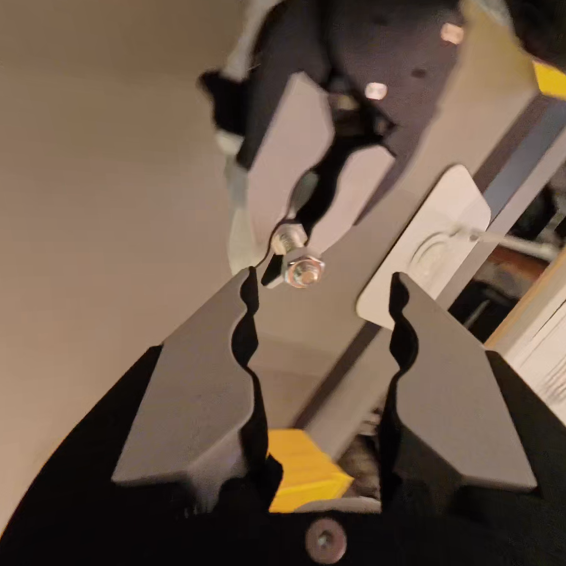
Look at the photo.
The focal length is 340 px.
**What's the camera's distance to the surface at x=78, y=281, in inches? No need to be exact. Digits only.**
11

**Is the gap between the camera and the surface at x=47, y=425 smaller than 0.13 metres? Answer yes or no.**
No.

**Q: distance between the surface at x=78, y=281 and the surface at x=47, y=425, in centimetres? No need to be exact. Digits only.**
14

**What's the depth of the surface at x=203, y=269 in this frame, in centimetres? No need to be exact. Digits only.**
31

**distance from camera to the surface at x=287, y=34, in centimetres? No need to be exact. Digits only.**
13

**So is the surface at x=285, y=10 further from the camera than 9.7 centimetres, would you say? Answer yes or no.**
Yes.

